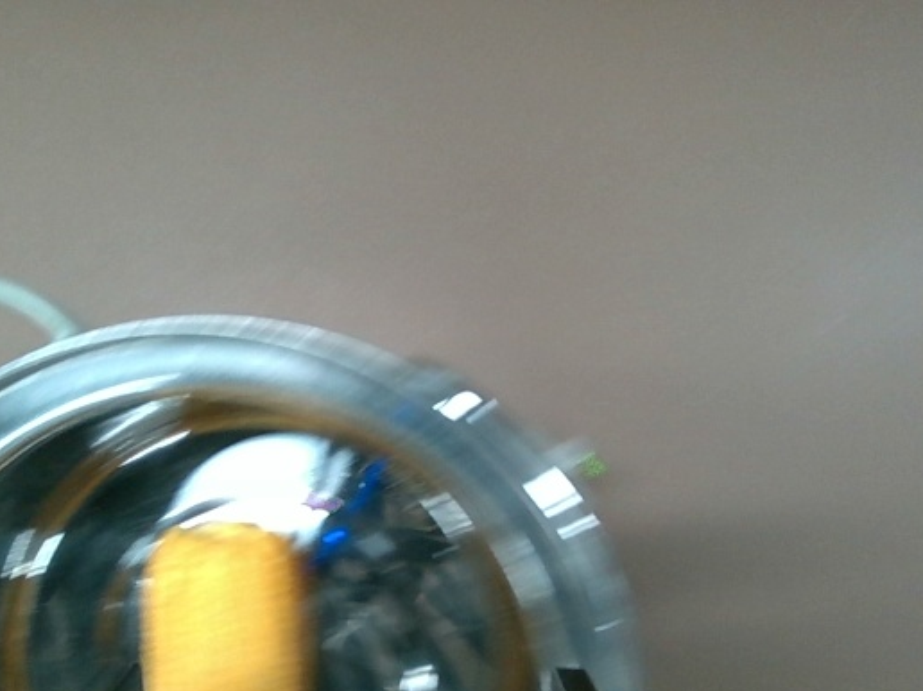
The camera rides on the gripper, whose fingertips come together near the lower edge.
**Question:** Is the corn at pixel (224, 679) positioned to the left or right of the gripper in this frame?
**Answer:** Left.

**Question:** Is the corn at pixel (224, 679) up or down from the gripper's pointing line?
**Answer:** Down.

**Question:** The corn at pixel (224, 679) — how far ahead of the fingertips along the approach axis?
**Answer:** 0.048 m.

